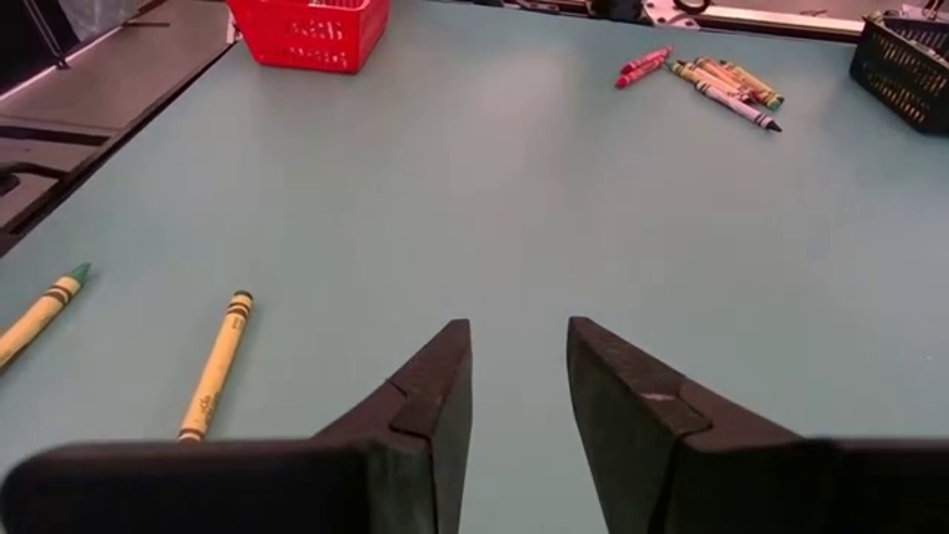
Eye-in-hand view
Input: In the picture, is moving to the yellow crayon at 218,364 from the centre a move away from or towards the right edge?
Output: away from
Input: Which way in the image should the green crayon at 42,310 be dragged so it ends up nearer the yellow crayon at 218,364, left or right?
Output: right
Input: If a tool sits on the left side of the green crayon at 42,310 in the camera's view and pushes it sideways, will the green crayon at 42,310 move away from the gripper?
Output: no
